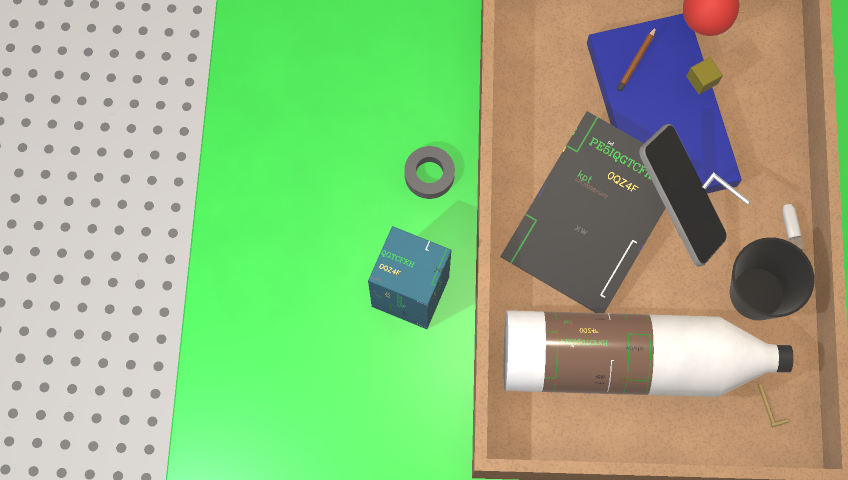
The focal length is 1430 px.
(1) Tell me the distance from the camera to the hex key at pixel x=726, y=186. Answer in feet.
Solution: 5.3 ft.
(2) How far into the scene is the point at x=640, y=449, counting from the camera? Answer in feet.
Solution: 5.2 ft.
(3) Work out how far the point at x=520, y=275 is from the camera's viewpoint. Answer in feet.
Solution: 5.4 ft.
